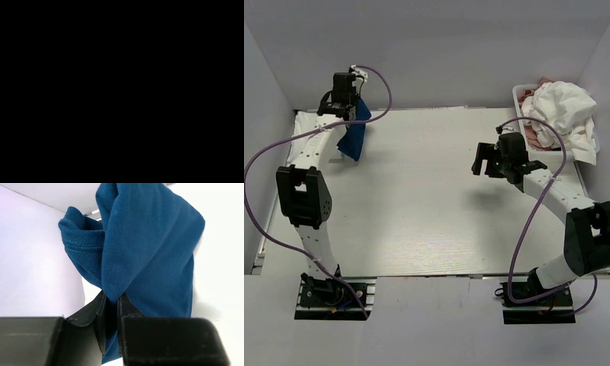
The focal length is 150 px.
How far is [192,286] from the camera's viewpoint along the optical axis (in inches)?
11.27

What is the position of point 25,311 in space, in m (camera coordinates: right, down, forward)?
(-0.222, 0.085, 0.349)

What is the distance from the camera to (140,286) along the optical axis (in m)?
0.151

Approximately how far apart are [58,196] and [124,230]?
0.338 meters

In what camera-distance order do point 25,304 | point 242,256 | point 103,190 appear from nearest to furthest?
point 103,190 < point 242,256 < point 25,304

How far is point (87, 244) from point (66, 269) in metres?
0.362

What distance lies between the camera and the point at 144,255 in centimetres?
13.4

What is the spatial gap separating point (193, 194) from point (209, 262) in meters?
0.137

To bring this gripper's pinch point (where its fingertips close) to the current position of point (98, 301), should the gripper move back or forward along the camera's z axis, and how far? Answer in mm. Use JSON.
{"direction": "back", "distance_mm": 42}

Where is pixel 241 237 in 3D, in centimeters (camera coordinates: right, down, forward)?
(20.8, -6.5, 25.1)

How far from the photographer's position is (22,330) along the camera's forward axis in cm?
3.3

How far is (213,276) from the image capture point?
273 millimetres

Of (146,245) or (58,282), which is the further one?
(58,282)

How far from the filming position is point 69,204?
407mm

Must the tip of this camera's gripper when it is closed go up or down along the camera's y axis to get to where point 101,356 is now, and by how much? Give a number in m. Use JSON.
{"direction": "down", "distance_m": 0.027}

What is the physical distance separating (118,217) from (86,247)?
0.112 ft

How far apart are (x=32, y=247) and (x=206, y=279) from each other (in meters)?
0.400

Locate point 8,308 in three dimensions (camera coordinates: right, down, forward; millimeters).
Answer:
(-241, 72, 322)

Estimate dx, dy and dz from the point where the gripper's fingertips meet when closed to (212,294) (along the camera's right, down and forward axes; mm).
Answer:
(178, 17, 124)

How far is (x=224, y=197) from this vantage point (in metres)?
0.264

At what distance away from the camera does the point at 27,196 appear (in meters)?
0.367

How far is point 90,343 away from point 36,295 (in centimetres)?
37.4

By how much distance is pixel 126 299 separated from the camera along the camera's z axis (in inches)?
4.47

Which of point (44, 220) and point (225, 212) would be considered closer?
point (225, 212)

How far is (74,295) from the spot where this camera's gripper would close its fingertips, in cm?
35.1

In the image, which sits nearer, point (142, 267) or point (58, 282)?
point (142, 267)

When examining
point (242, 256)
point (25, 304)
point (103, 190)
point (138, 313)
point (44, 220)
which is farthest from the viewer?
point (44, 220)
